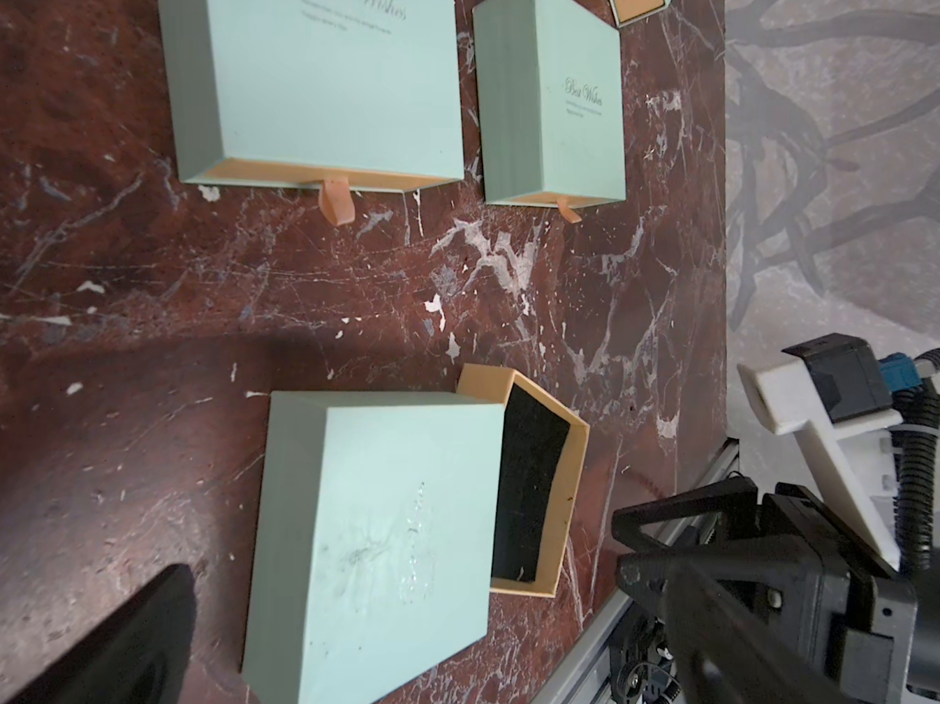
How much do the fingers need to go left or right to get in line with the marble at (37,321)? In centimeters, please. No need to be exact.
10 cm left.

What's the spacing between the jaw tips and the box at (382,467)? In centimeters, please. No need to be exact.
6 cm.

Need depth of the marble at (37,321) from the camera. In centimeters, please. No need to be exact.
12 cm.

